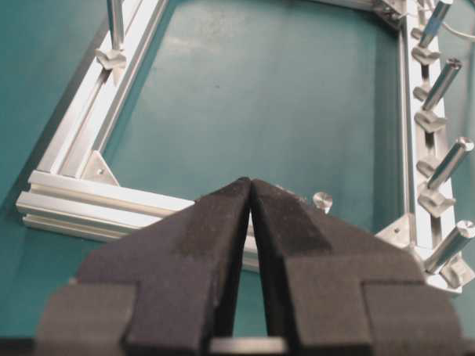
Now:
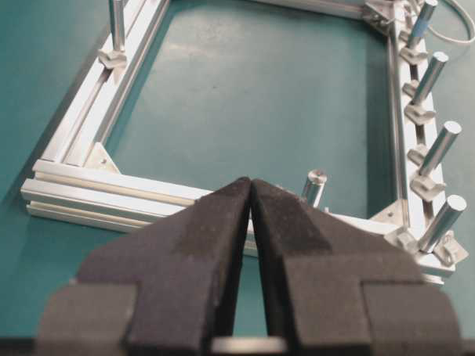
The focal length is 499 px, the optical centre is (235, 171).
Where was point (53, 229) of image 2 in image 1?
[50, 242]
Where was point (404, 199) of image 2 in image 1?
[412, 213]
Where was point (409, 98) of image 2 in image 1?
[420, 103]
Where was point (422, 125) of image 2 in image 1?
[432, 133]
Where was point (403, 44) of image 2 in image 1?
[415, 41]
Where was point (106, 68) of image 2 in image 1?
[104, 69]
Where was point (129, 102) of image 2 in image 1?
[129, 103]
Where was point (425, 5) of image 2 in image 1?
[439, 3]
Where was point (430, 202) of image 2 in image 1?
[438, 218]
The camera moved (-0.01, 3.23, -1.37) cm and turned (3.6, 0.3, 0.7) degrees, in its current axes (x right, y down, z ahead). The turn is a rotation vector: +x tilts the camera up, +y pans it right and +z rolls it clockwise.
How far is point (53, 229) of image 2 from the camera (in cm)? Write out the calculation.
Same point in image 1: (50, 242)
Lens distortion: small
Corrected for the turn = (50, 242) rotated by (-3.6, -0.3, -0.7) degrees = (46, 277)
Parallax in y = 277 - 229 = 48 px
Pixels from centre = 277 - 171 = 106 px
Depth = (focal length * move down - pixels from centre * move ahead) / parallax = (499 * 3.23 - 106 * (-1.37)) / 48 = (1611.77 - (-145.22)) / 48 = 1756.99 / 48 = 36.6 cm
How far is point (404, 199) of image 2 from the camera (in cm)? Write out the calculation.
Same point in image 1: (412, 213)
Lens distortion: small
Corrected for the turn = (412, 213) rotated by (-3.6, -0.3, -0.7) degrees = (411, 243)
Parallax in y = 243 - 199 = 44 px
Pixels from centre = 243 - 171 = 72 px
Depth = (focal length * move down - pixels from centre * move ahead) / parallax = (499 * 3.23 - 72 * (-1.37)) / 44 = (1611.77 - (-98.64)) / 44 = 1710.41 / 44 = 38.9 cm
